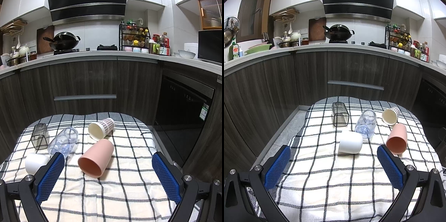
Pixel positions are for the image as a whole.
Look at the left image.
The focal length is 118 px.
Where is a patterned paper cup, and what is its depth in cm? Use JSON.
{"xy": [101, 128], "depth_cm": 41.1}
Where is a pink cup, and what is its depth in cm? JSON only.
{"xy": [96, 158], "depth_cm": 28.3}
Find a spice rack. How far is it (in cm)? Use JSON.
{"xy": [134, 37], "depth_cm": 110.8}
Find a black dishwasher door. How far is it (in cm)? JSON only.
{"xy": [181, 111], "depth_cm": 69.2}
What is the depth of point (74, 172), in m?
0.318
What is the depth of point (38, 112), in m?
1.104
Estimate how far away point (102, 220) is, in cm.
19.4
